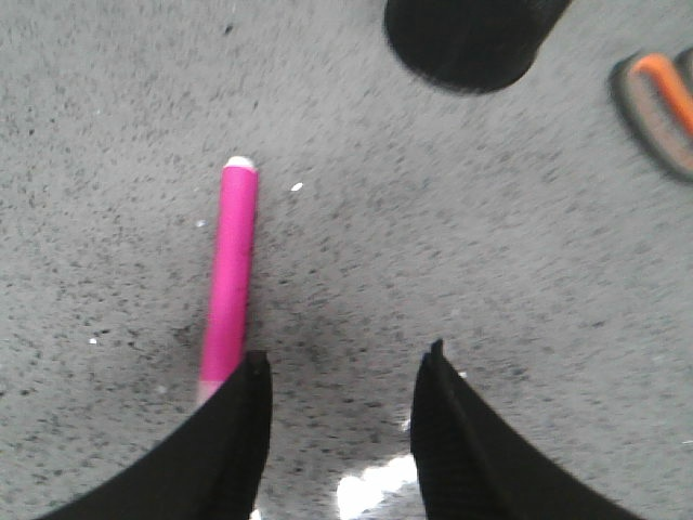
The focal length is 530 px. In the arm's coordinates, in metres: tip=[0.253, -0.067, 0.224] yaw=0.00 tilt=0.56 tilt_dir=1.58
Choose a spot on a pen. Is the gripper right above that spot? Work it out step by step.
Pen: at (227, 284)
Spot straight below the gripper: (337, 370)
Offset right in the picture ≈ -0.048 m
Offset up in the picture ≈ 0.035 m
Picture right, in the arm's axes = (cos(yaw), sin(yaw)) = (cos(0.00), sin(0.00)) = (1.000, 0.000)
Picture up, in the arm's axes = (-sin(yaw), cos(yaw)) = (0.000, 1.000)
Move = offset right × picture right + offset up × picture up = -0.048 × (1.000, 0.000) + 0.035 × (0.000, 1.000) = (-0.048, 0.035) m
Goal = tip + move = (0.253, -0.067) + (-0.048, 0.035) = (0.205, -0.032) m
Distance to move = √((-0.048)² + 0.035²) = 0.059 m
Lined up (within 0.02 m)? 0.059 ≥ 0.02, so no
